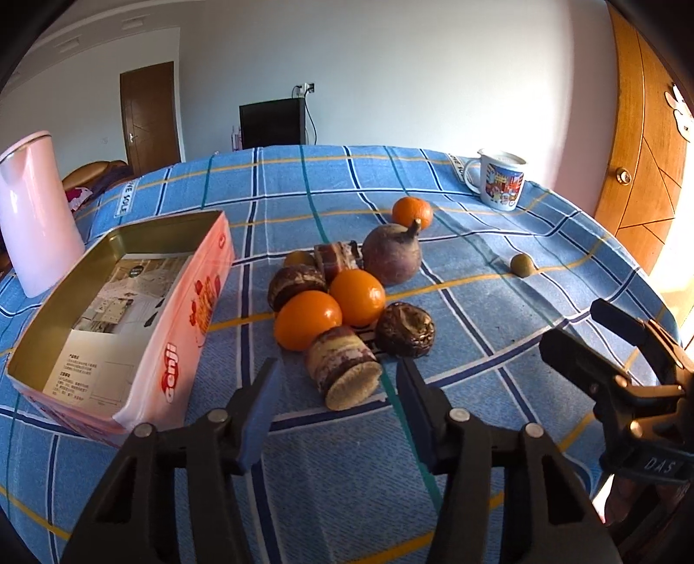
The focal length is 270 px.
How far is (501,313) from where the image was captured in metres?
0.186

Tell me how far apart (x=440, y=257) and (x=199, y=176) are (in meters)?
0.369

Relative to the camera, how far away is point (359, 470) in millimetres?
103

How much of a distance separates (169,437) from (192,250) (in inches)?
8.61

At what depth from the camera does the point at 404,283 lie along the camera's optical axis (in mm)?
213

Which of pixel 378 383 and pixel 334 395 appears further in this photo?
pixel 378 383

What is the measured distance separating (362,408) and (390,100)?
1.447m

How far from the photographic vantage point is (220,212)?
210mm

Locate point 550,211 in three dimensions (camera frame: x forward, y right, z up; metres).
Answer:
(0.342, 0.375, 0.152)

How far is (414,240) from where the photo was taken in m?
0.189

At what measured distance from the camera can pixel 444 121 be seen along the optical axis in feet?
3.188

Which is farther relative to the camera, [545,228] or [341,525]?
[545,228]

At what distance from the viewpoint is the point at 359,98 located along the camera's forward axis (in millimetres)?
1171

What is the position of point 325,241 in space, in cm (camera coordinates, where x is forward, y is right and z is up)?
(26.1, -1.5, 5.5)

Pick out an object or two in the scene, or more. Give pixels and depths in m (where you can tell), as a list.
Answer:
- round worktop [434, 499]: 0.090 m
- printed mug [499, 182]: 0.362 m
- open pink tin [130, 347]: 0.145 m
- pale pink kettle [35, 217]

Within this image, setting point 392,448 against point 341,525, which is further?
point 392,448

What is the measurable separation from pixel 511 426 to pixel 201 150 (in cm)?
386.9

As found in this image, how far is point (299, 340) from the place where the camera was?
0.145m
